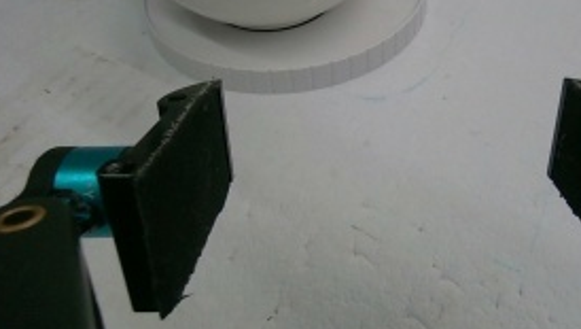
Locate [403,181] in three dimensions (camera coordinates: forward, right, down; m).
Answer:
(0.190, 0.048, 0.007)

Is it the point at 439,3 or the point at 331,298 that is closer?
the point at 331,298

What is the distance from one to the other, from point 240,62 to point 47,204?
16.4 cm

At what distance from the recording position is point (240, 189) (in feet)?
0.650

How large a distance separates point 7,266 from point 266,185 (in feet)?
0.449

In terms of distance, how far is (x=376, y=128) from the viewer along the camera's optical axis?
209 mm

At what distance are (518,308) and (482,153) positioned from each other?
68mm

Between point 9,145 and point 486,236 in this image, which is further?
point 9,145

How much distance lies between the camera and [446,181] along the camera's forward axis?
0.188m

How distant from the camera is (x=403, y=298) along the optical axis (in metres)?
0.161

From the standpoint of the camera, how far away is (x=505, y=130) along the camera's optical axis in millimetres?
200

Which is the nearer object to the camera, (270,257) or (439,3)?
(270,257)

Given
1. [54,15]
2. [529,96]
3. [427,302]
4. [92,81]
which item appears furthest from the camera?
[54,15]

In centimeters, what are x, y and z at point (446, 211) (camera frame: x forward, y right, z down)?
(17.9, 6.2, 1.9)

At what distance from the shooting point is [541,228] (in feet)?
0.554

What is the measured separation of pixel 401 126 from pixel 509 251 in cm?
7.3

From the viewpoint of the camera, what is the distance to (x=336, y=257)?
174 mm

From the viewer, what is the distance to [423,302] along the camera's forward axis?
0.522 ft

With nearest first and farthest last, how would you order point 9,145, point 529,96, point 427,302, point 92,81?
point 427,302 < point 529,96 < point 9,145 < point 92,81

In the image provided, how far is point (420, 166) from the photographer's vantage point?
0.194m

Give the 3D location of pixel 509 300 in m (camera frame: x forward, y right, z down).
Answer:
(0.155, 0.077, 0.048)

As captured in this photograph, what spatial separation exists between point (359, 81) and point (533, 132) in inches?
3.41

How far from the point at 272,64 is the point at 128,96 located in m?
0.075
